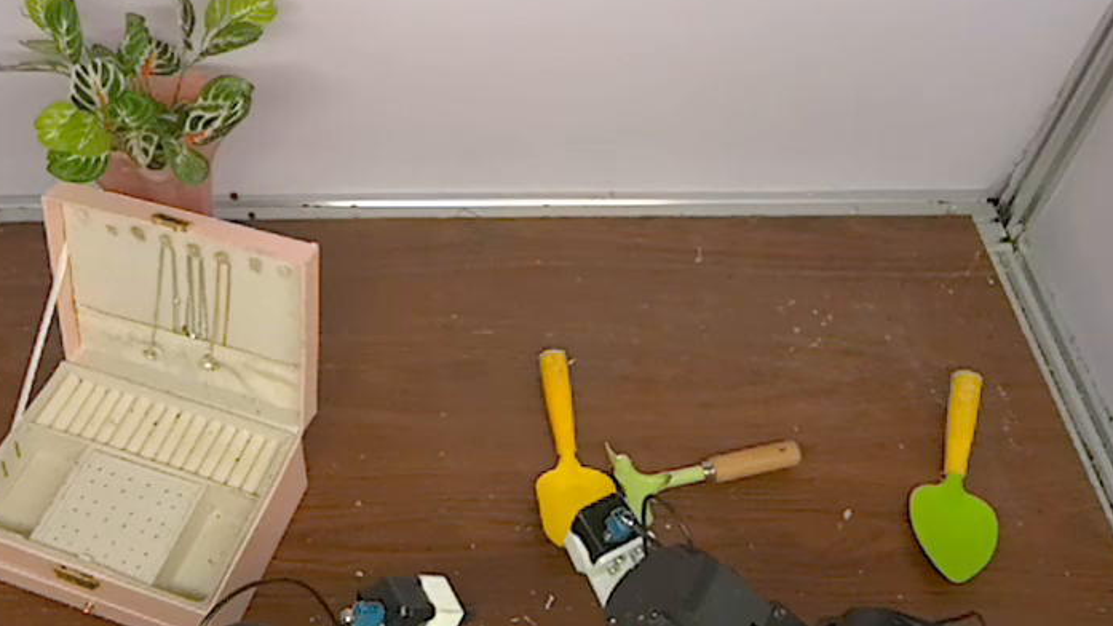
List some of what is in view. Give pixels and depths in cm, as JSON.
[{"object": "potted plant pink vase", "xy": [141, 118], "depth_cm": 90.6}]
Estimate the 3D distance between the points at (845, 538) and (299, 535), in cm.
46.7
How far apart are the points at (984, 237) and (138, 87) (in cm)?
88.6
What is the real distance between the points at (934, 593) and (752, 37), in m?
0.532
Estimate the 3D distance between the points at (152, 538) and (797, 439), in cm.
56.5
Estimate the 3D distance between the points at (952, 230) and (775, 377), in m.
0.312
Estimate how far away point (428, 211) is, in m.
1.238
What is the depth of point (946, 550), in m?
0.969
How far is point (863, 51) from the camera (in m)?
1.114
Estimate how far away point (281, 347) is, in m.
0.935
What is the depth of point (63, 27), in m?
0.967
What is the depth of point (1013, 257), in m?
1.234
